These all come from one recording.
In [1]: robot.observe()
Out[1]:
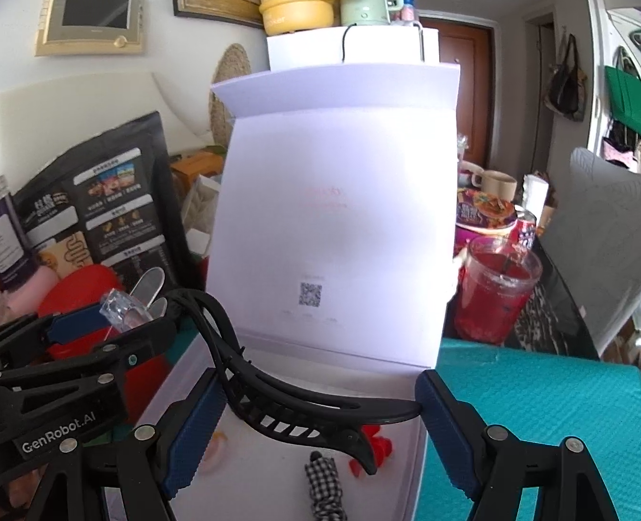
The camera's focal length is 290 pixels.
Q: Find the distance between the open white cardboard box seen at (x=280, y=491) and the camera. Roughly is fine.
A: approx. 18 cm
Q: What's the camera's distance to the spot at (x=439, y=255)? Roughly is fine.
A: approx. 21 cm
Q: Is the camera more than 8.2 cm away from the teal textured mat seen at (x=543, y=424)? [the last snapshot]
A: yes
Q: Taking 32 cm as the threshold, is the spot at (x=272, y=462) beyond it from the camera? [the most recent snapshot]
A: no
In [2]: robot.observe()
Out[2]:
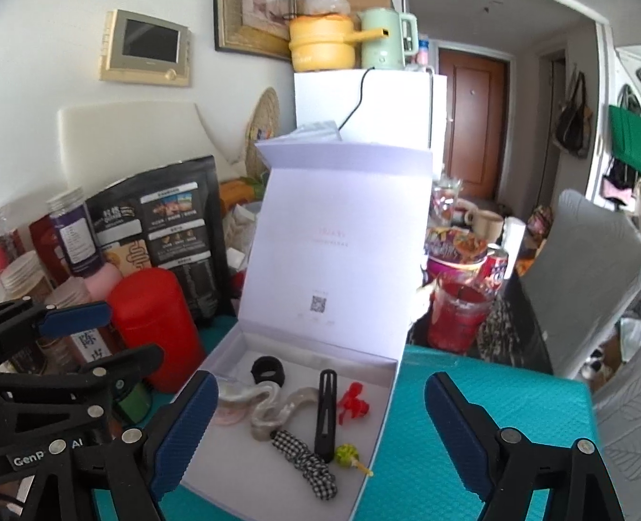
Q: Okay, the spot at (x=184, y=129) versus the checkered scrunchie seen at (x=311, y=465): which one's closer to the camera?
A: the checkered scrunchie seen at (x=311, y=465)
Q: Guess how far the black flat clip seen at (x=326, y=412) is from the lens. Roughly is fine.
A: approx. 29 cm
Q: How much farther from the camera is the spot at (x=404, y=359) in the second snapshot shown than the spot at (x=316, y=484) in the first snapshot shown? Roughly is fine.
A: 21 cm
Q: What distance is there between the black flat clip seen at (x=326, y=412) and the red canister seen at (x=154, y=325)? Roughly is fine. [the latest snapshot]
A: approx. 22 cm
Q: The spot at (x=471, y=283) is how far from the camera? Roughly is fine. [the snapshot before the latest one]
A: approx. 27 cm
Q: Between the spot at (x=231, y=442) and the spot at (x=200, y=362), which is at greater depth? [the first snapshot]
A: the spot at (x=200, y=362)
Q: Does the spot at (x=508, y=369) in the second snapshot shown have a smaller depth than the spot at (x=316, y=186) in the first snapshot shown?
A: no
